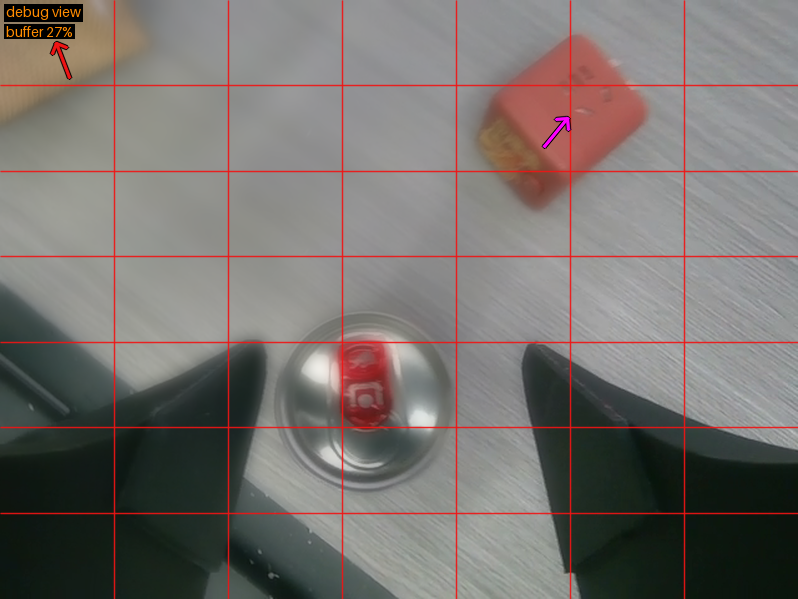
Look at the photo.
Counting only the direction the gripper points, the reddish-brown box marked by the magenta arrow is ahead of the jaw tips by 12.8 cm.
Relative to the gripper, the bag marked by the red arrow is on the left.
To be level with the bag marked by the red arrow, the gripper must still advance 19.1 cm.
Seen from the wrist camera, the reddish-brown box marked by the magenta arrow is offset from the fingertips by 8.0 cm right.
